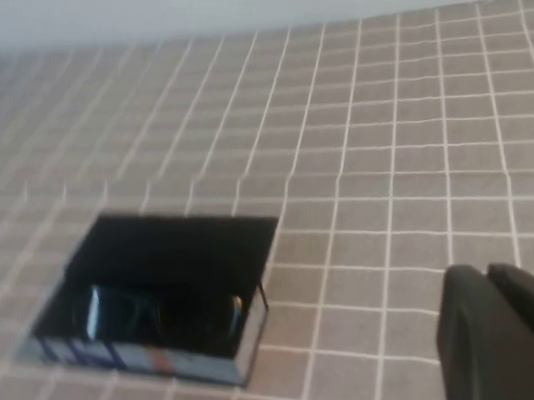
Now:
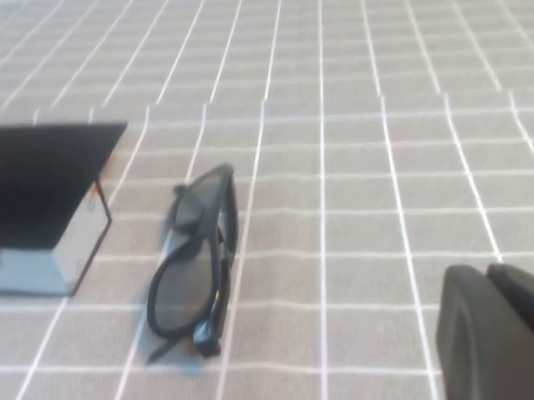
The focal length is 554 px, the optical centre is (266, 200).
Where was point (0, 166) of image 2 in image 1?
[179, 264]
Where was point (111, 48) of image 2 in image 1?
[243, 103]
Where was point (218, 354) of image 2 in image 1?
out of view
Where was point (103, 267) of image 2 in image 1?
[265, 356]
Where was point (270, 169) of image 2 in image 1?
[401, 258]
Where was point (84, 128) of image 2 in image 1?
[240, 223]
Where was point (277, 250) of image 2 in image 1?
[414, 352]
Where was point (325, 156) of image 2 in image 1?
[453, 244]
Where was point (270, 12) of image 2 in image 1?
[389, 55]
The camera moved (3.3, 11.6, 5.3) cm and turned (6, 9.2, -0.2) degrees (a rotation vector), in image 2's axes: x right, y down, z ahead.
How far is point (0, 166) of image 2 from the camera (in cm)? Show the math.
Same point in image 1: (179, 264)
Lens distortion: small
With the camera's turn undone = (179, 264) rotated by (-6, -9.2, 0.2) degrees = (82, 327)
Disparity in y = 327 - 166 = 161 px
Pixels from centre = 327 - 200 = 127 px
Depth = (focal length * move down - pixels from centre * move ahead) / disparity = (554 * 11.6 - 127 * 5.3) / 161 = (6426.4 - 673.1) / 161 = 5753.3 / 161 = 35.7 cm
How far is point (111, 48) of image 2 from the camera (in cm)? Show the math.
Same point in image 1: (243, 103)
Lens distortion: small
With the camera's turn undone = (243, 103) rotated by (-6, -9.2, 0.2) degrees = (154, 161)
Disparity in y = 161 - 48 = 113 px
Pixels from centre = 161 - 200 = -39 px
Depth = (focal length * move down - pixels from centre * move ahead) / disparity = (554 * 11.6 - (-39) * 5.3) / 113 = (6426.4 - (-206.7)) / 113 = 6633.1 / 113 = 58.7 cm
